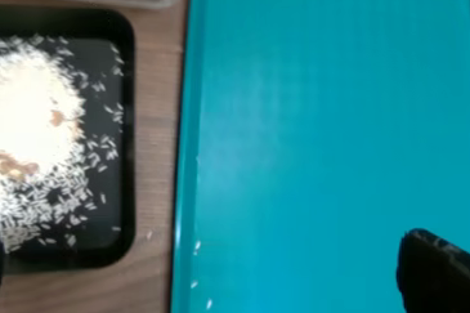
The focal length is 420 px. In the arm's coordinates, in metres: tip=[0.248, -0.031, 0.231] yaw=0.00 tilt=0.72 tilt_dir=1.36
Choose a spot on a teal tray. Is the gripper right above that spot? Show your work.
Teal tray: pixel (345, 148)
Where the gripper would land: (144, 216)
Error right in the image ≈ 0.170 m
Error up in the image ≈ 0.057 m
Image right, in the arm's axes = (cos(yaw), sin(yaw)) = (cos(0.00), sin(0.00)) = (1.000, 0.000)
Image up, in the arm's axes = (-sin(yaw), cos(yaw)) = (0.000, 1.000)
Move = error right × image right + error up × image up = 0.170 × (1.000, 0.000) + 0.057 × (0.000, 1.000) = (0.170, 0.057) m
Goal = tip + move = (0.248, -0.031) + (0.170, 0.057) = (0.418, 0.026) m
Length of the move = √(0.170² + 0.057²) = 0.179 m
Lined up (within 0.02 m)? 0.179 ≥ 0.02, so no
